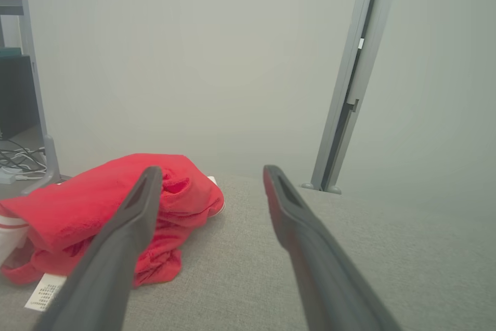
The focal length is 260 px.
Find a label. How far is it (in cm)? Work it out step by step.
Pixel: (46, 291)
Opposite edges: (34, 309), (56, 275)
Size in pixels = √((56 - 34)² + (309 - 275)²) = 40 px
True size ≈ 3.3 cm
Depth = focal length · true size / size in pixels = 260 · 3.3 / 40 = 21.4 cm
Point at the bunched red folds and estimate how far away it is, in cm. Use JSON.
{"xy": [165, 263], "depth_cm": 26.3}
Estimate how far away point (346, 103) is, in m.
0.690
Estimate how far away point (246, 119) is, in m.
0.755
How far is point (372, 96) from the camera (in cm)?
66.2
